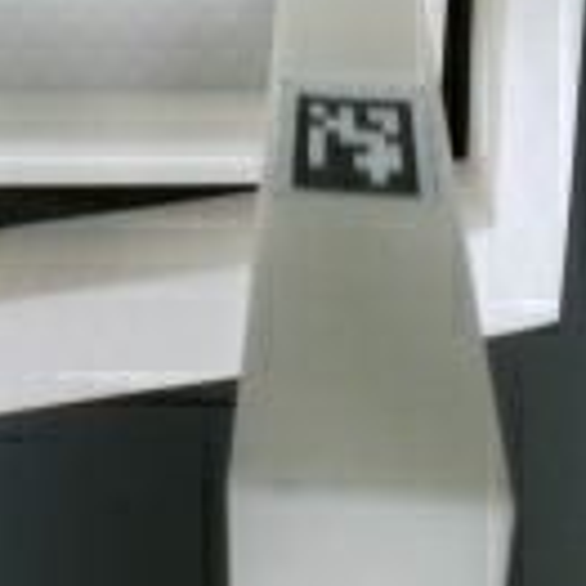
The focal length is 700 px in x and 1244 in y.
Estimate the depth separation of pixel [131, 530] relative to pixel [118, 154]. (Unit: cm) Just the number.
6.8

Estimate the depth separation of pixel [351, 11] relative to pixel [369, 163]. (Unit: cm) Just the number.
2.8

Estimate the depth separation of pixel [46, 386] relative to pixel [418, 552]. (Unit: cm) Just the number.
12.6

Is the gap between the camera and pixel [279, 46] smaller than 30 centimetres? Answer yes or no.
Yes.

